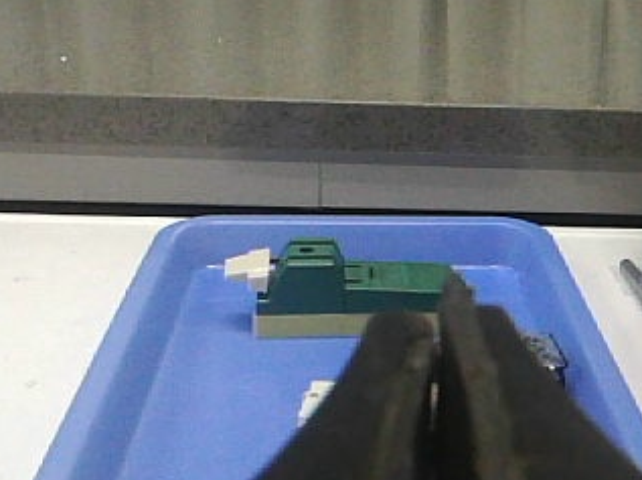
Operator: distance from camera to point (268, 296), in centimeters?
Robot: I'd estimate 56.9 centimeters.
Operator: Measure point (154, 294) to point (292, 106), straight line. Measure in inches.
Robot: Around 7.4 inches, point to point.
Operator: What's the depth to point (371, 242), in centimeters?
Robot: Approximately 66.5 centimeters.
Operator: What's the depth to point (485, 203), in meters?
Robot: About 0.735 meters.
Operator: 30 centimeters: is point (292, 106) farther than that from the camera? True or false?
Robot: true
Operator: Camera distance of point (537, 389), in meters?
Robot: About 0.090 meters.
